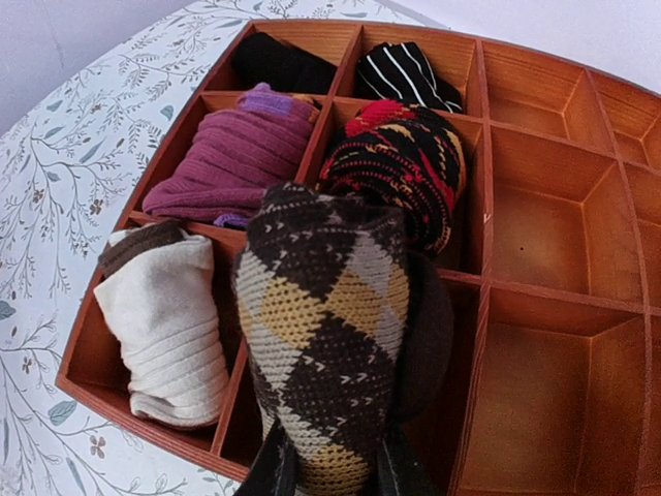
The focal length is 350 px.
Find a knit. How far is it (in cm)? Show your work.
Position in the image: (322, 283)
Edge pixels: (241, 328), (397, 357)
Apparent span = √((397 - 241)² + (357 - 328)²) = 159 px
Actual span ≈ 3.7 cm
Distance = focal length · actual span / apparent span = 350 · 3.7 / 159 = 8.1 cm
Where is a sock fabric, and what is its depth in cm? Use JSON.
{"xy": [157, 305], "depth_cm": 12.9}
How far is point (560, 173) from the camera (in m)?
0.17
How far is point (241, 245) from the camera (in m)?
0.14
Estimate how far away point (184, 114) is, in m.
0.18
